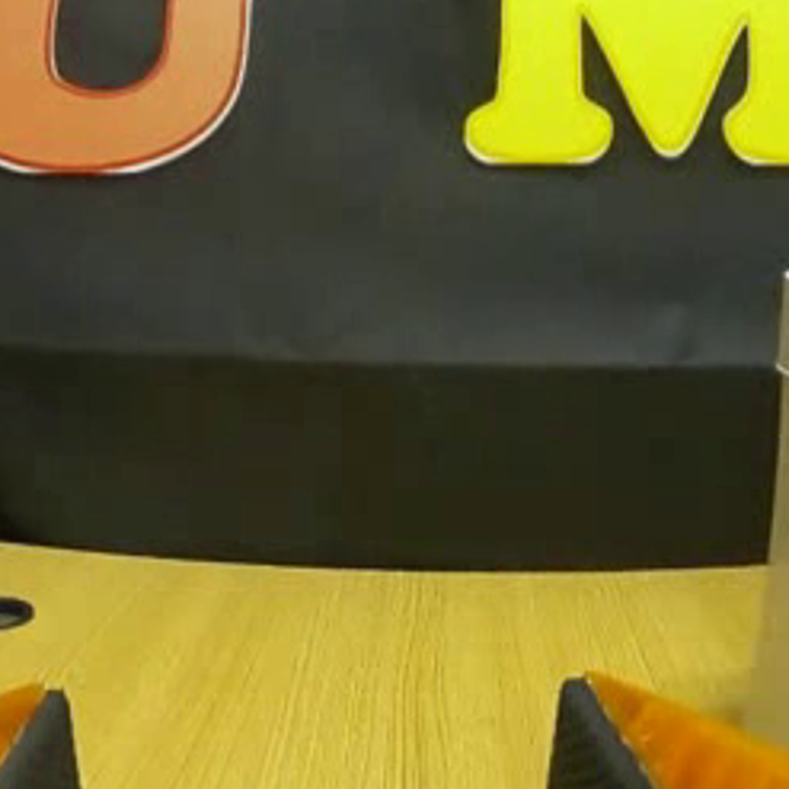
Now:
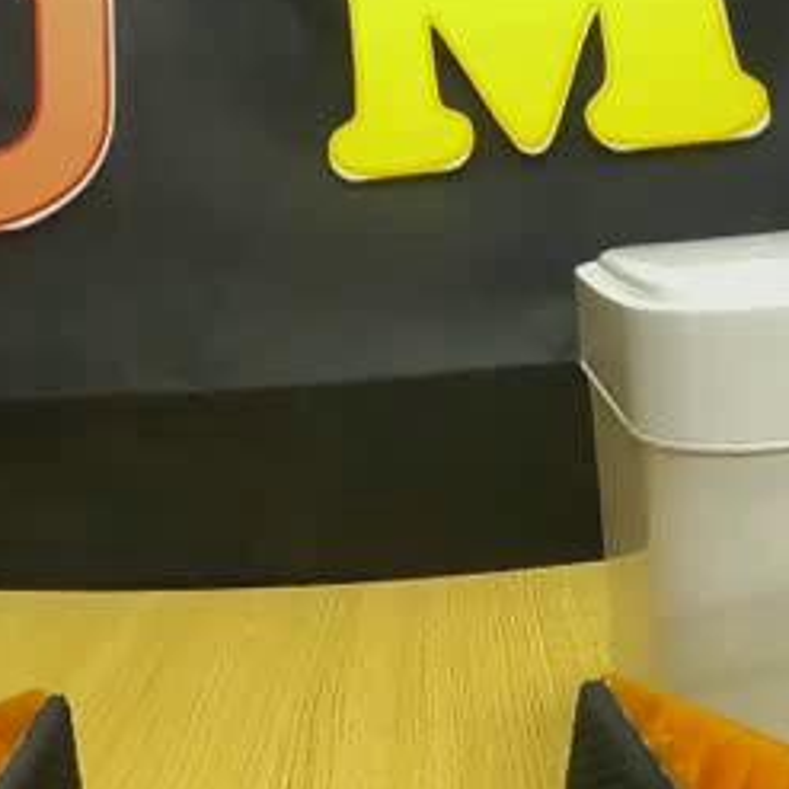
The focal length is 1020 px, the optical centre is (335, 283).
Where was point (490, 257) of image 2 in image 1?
[615, 255]
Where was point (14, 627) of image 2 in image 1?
[80, 590]
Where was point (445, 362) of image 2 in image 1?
[555, 357]
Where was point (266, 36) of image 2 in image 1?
[410, 7]
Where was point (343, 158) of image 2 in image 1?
[478, 138]
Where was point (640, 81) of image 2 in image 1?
[780, 97]
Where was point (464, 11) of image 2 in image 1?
[616, 5]
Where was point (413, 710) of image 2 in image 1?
[515, 710]
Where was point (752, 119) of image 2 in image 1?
out of view
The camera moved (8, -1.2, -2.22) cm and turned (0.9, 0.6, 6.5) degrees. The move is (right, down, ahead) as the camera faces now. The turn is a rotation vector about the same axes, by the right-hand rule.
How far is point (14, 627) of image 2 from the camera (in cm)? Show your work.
Match in image 1: (80, 590)
Lens distortion: too large to triangulate
Depth by eye ≈ 70.2 cm
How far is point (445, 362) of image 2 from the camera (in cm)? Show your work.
Match in image 1: (555, 357)
Lens distortion: too large to triangulate
Depth by eye ≈ 77.5 cm
